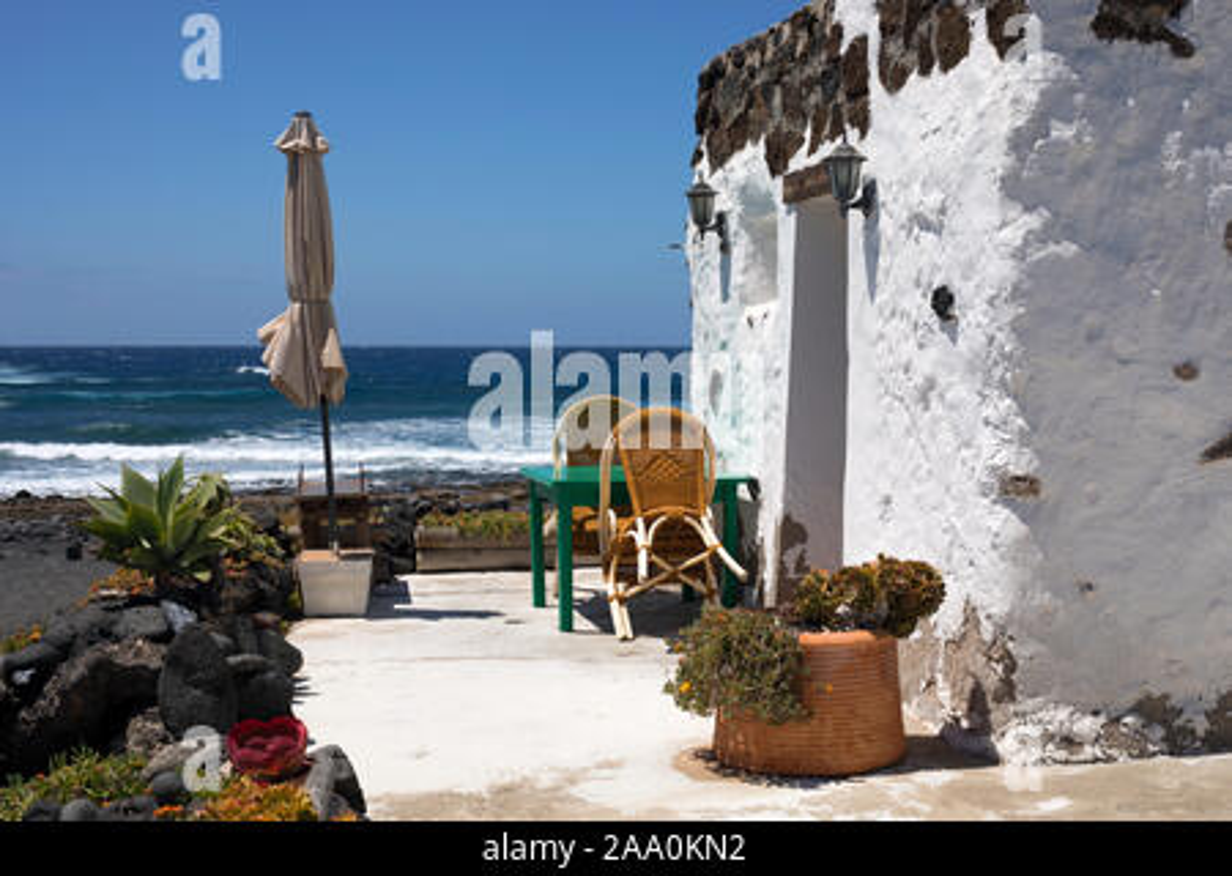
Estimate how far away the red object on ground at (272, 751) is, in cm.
387.5
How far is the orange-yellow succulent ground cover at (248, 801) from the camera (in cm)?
344.9
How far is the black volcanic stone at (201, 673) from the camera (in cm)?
443.8
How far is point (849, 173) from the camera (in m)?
5.406
